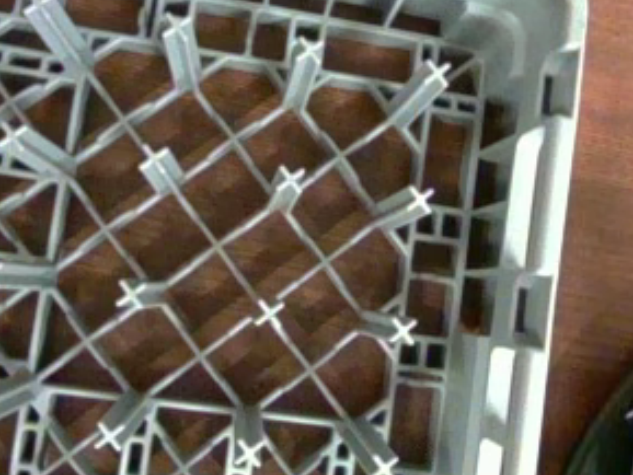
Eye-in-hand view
Less than 63 centimeters from the camera: is that where the point at (x=583, y=265) is? Answer in JSON.
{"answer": true}
What's the range from the camera to the point at (x=436, y=414) (centimetres)? Answer in JSON.
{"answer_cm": 35.9}
How far off is the point at (x=629, y=421) from the point at (x=436, y=414) (centimetres)? Answer in JSON.
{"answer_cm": 10.8}
Check whether the point at (x=263, y=465) lies at a greater depth than the point at (x=537, y=322). Answer in JSON.
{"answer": true}
Estimate how far from the lens the point at (x=629, y=421) is. Measure in centimetres. Answer in JSON.
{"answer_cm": 37.4}
Given 20 centimeters, is the point at (x=84, y=68) nearer the camera than that? Answer in JSON.
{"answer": false}
